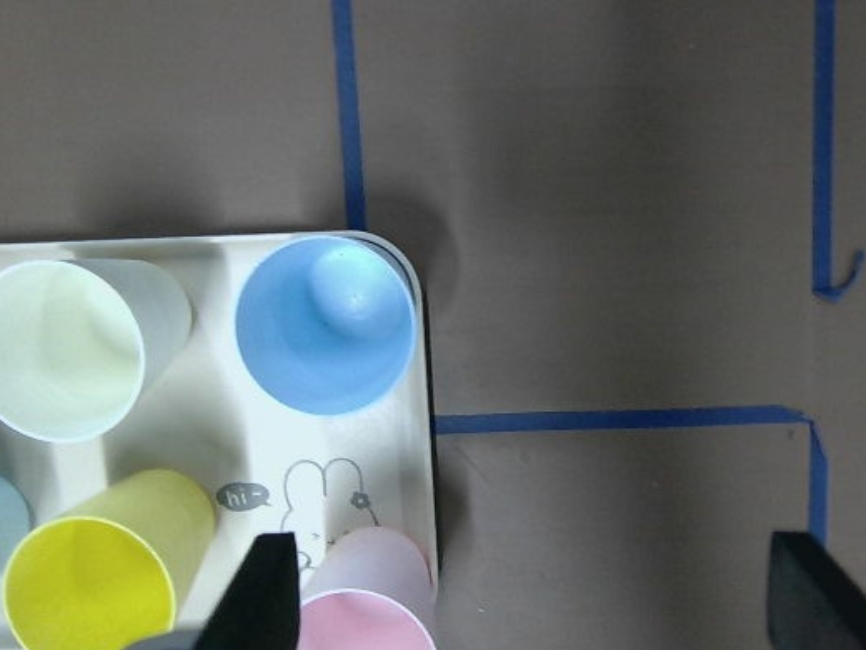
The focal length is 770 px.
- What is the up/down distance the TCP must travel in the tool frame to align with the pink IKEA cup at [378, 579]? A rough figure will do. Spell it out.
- Four inches down
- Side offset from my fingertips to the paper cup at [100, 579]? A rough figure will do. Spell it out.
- Eight inches to the left
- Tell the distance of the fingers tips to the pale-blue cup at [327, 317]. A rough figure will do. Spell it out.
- Ten inches
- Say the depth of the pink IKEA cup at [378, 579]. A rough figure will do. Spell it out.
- Fourteen inches
